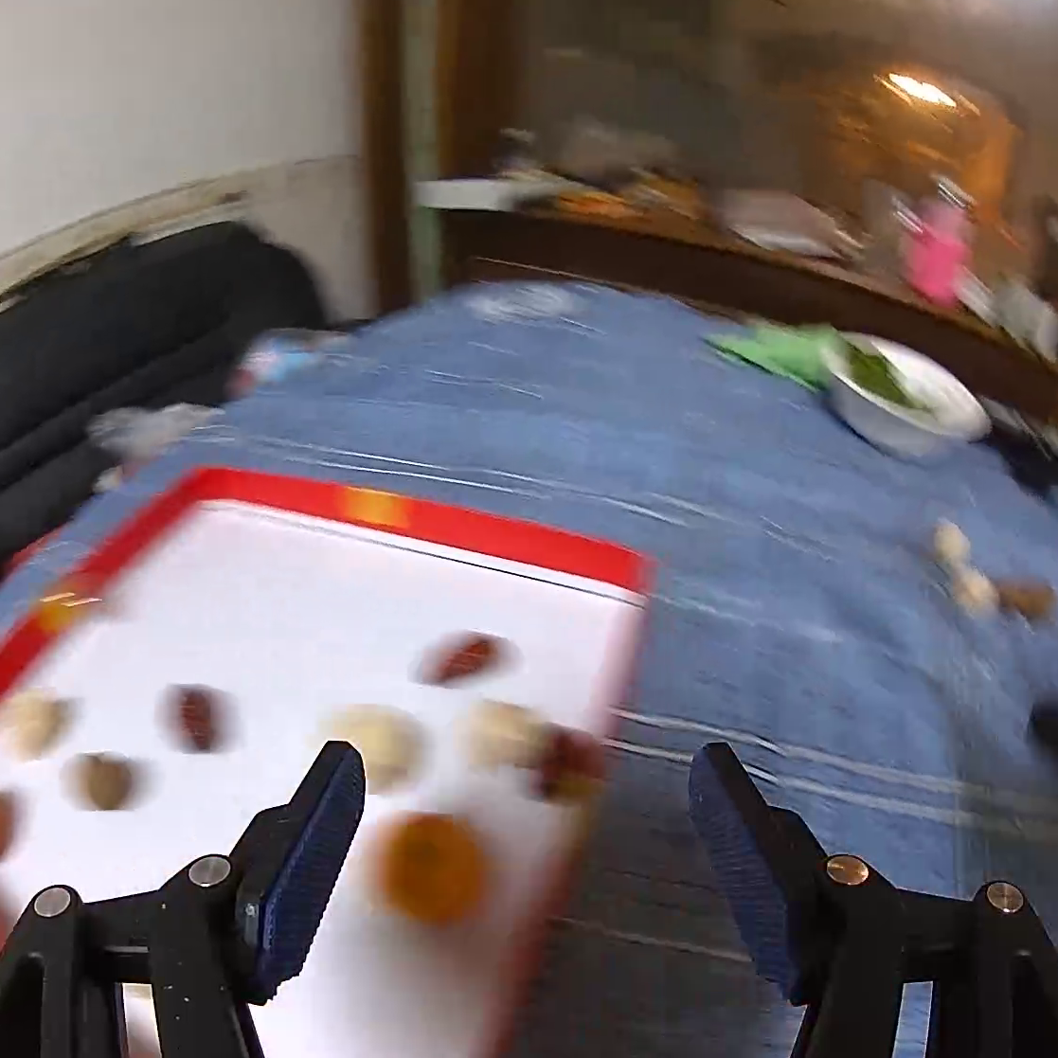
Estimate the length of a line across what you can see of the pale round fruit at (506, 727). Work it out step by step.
True size ~ 2.0 cm
Endpoints: (505, 763), (507, 701)
Size in the image = sqrt((507 - 505)**2 + (763 - 701)**2) = 62 px
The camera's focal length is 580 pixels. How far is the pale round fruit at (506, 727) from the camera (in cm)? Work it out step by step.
Distance from the camera = focal length * true size / size in the image = 580 * 2.0 / 62 = 18.7 cm
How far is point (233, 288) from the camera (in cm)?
98.6
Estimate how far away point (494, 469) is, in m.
0.345
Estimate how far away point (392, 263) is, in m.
1.247
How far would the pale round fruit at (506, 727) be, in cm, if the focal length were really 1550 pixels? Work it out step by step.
Distance from the camera = focal length * true size / size in the image = 1550 * 2.0 / 62 = 50.0 cm
